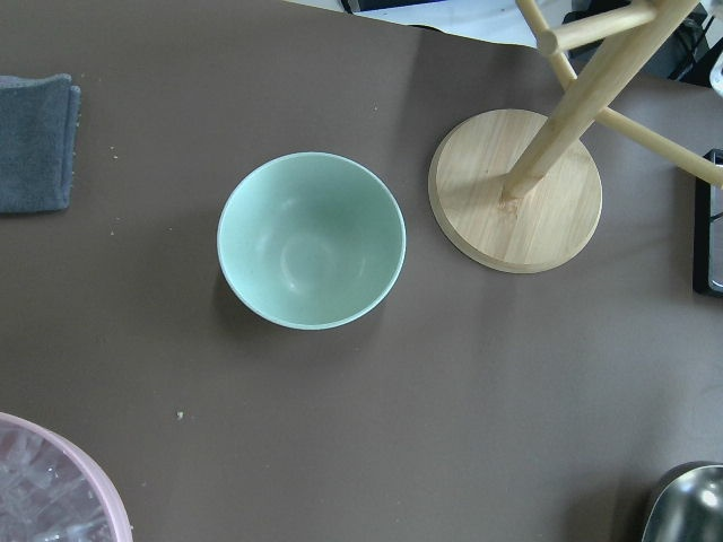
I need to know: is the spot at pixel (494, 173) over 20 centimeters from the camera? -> yes
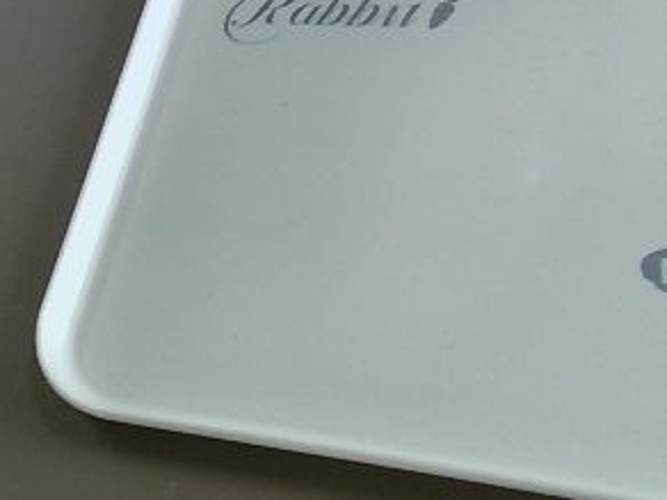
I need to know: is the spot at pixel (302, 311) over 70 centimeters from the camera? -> no
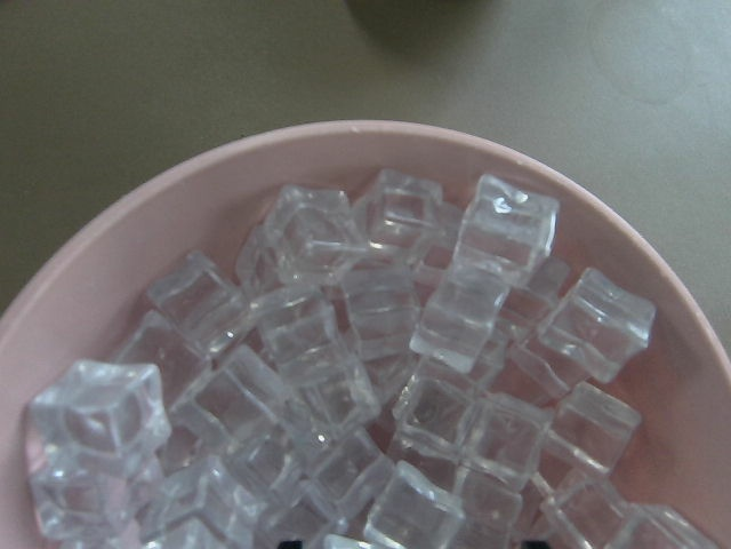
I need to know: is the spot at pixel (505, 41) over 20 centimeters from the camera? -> yes
